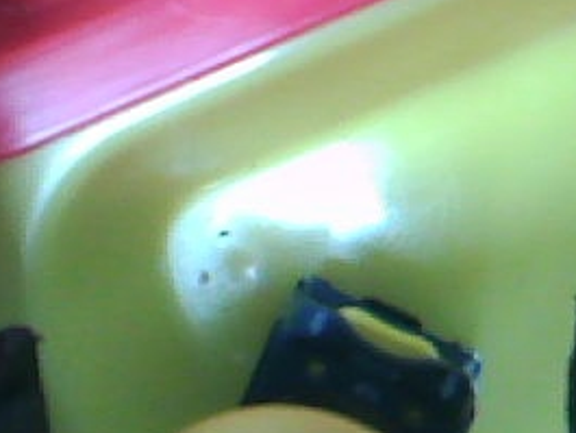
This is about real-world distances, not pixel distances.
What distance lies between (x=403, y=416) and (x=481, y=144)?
0.053 meters

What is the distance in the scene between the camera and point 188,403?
0.177m

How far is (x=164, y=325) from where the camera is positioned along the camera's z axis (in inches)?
6.95

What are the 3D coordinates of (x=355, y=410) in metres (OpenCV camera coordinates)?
(0.009, 0.025, 0.142)

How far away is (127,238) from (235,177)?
21 millimetres

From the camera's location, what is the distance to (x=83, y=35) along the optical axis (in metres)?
0.151

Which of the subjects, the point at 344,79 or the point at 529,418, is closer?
the point at 344,79

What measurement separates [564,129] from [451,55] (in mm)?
24

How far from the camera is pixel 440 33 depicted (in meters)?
0.154

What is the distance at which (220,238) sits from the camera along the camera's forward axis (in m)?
0.181

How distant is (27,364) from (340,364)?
0.181 ft

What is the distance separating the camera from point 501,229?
17.5cm

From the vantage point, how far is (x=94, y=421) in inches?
6.25

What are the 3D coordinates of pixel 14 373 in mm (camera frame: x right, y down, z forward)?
(-26, 14, 103)

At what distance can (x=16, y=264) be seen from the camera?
151 millimetres

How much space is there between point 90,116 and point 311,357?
0.152 ft

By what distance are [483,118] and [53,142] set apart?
69mm

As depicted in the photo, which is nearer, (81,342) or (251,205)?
(81,342)

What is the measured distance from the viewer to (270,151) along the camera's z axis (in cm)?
17.4

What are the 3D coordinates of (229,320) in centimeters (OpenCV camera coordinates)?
(-1.0, 1.7, 18.1)

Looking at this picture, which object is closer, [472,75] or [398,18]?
[398,18]
